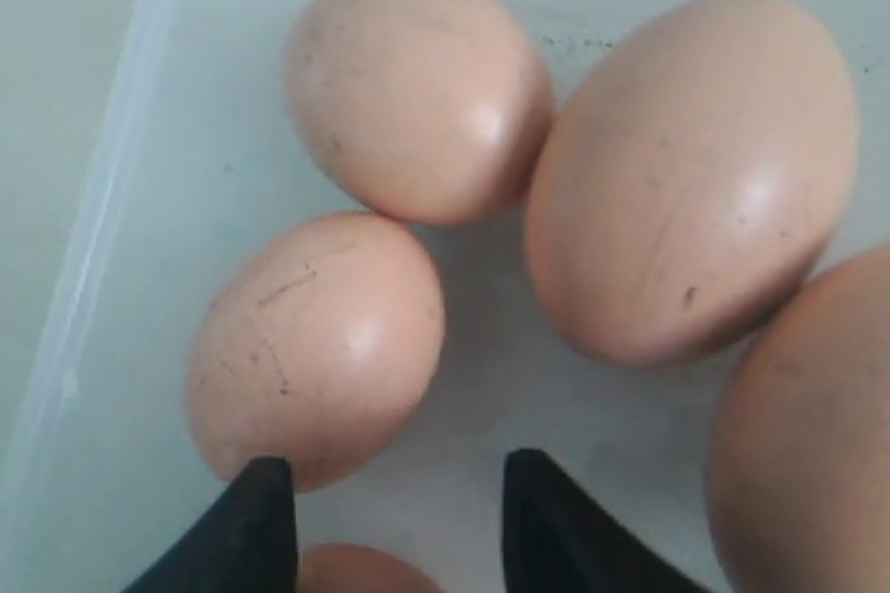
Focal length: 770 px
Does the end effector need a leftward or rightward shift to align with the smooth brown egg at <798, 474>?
right
